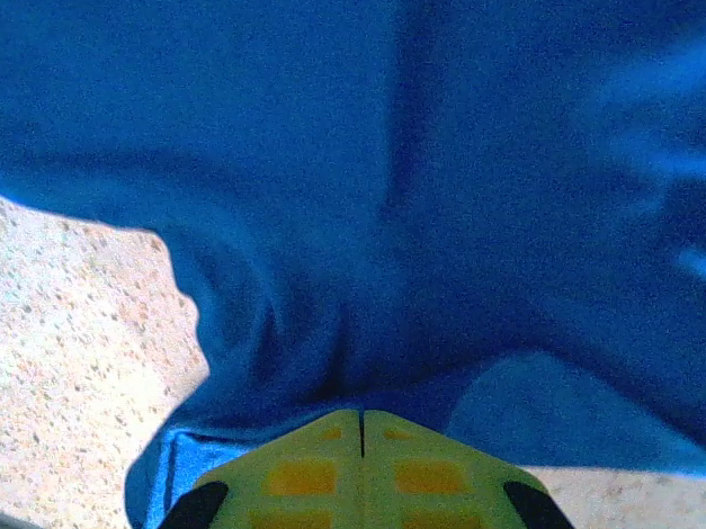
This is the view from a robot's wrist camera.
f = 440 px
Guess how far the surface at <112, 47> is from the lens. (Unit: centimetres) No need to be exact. 13 cm
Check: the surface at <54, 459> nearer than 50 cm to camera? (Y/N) Y
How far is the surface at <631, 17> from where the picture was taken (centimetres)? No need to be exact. 10 cm
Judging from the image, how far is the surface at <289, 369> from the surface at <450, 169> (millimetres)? 80 mm
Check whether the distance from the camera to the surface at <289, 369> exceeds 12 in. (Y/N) N
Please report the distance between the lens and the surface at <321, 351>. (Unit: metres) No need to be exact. 0.14 m
